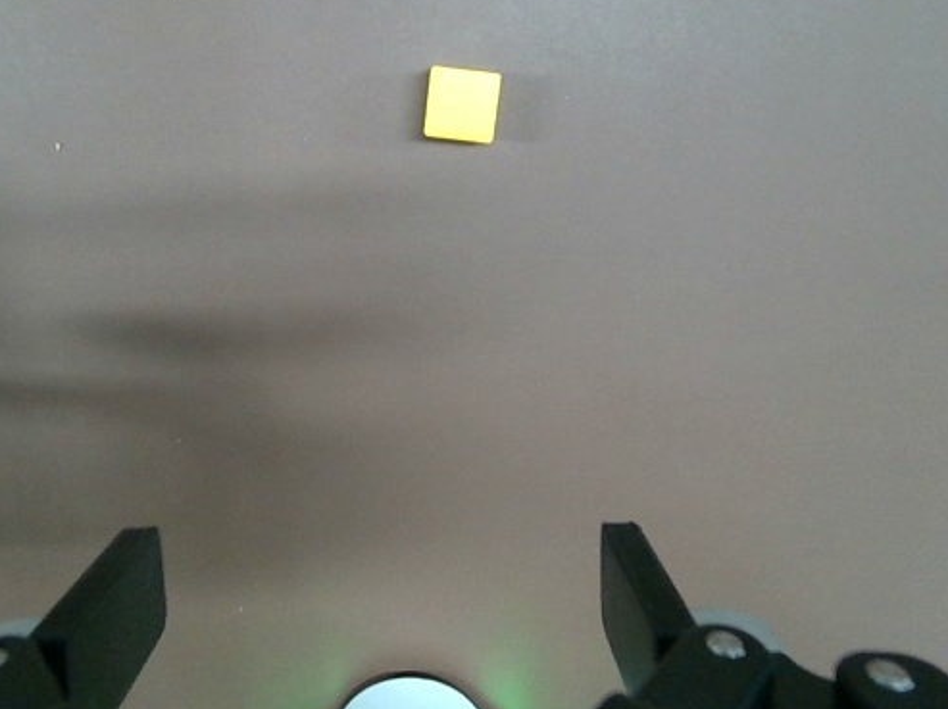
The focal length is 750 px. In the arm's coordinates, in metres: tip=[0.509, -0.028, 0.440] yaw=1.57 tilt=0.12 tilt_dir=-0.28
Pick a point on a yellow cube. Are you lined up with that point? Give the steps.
Yellow cube: pixel (462, 98)
Spot straight below the gripper: (430, 213)
Gap right in the image ≈ 0.024 m
Gap up in the image ≈ 0.089 m
Image right, in the arm's axes = (cos(yaw), sin(yaw)) = (cos(1.57), sin(1.57)) = (0.001, 1.000)
Image up, in the arm's axes = (-sin(yaw), cos(yaw)) = (-1.000, 0.001)
Move = gap right × image right + gap up × image up = 0.024 × (0.001, 1.000) + 0.089 × (-1.000, 0.001) = (-0.089, 0.024) m
New position = tip + move = (0.509, -0.028) + (-0.089, 0.024) = (0.420, -0.004) m
Length of the move = √((-0.089)² + 0.024²) = 0.092 m
Lined up (within 0.02 m)? 0.092 ≥ 0.02, so no
